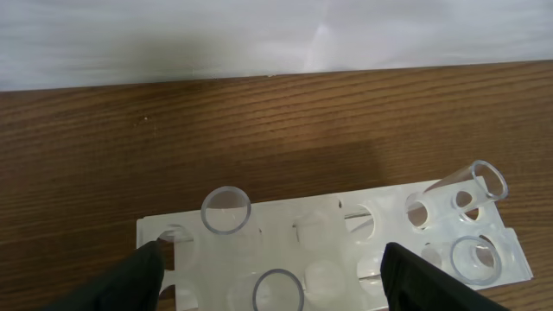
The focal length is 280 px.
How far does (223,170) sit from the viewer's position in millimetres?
231

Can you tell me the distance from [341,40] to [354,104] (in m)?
0.061

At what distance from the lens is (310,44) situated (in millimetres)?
247

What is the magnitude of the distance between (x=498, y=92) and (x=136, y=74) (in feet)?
1.216

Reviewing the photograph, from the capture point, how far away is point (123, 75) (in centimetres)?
24.4

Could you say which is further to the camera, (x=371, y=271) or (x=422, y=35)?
(x=422, y=35)

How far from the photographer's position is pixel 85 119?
0.234 m

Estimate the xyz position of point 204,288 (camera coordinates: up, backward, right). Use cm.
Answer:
(-5.2, -11.1, -2.6)

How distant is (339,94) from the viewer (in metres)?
0.275

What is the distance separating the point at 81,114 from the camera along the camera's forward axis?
0.235m

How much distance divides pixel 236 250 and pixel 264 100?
6.71 inches

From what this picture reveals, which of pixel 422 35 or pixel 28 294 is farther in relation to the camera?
pixel 422 35

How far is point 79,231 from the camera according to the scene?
0.201 meters

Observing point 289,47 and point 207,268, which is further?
point 289,47

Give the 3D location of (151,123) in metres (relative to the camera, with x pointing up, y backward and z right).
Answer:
(0.028, -0.239, -0.102)

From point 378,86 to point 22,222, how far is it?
0.323 metres

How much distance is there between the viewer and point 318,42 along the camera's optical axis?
0.247 m
